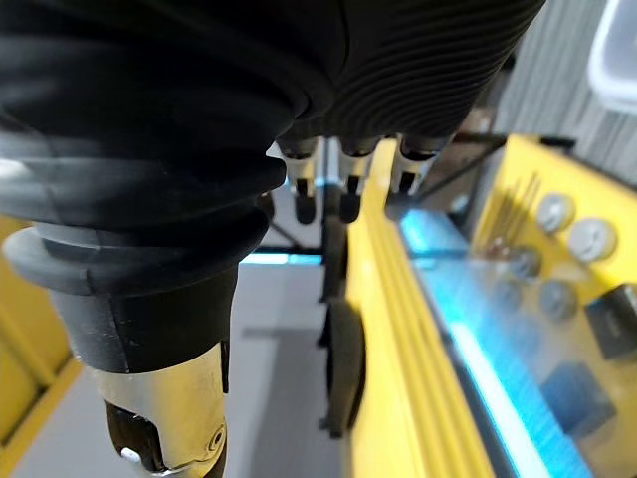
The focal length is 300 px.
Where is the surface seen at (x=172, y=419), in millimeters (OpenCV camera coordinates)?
(-37, 45, 81)

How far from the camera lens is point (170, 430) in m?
0.082

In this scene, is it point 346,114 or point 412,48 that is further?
point 346,114

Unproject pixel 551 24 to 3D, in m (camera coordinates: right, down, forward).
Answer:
(0.713, -0.671, 0.865)

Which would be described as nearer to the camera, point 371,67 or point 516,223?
point 371,67

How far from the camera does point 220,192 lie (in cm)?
5.5

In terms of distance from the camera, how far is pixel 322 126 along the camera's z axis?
0.285 feet

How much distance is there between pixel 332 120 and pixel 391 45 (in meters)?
0.027

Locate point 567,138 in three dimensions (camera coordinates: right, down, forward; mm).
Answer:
(704, -308, 814)

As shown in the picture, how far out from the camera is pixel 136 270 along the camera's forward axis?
55 mm

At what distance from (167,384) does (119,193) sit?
1.98 inches

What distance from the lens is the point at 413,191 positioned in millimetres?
159

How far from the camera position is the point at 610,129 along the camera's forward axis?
0.712m

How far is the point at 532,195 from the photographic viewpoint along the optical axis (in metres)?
0.696

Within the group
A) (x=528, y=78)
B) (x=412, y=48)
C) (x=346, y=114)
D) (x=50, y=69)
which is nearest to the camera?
(x=50, y=69)

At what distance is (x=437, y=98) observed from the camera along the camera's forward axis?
77mm

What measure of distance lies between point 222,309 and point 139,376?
0.024m

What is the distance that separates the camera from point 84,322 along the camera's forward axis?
0.063 metres

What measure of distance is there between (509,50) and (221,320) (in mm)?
92

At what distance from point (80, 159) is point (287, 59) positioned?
37 millimetres

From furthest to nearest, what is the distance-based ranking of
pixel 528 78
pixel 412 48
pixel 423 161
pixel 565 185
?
pixel 528 78 → pixel 565 185 → pixel 423 161 → pixel 412 48

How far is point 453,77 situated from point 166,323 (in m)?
0.086

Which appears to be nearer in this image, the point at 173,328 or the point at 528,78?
the point at 173,328
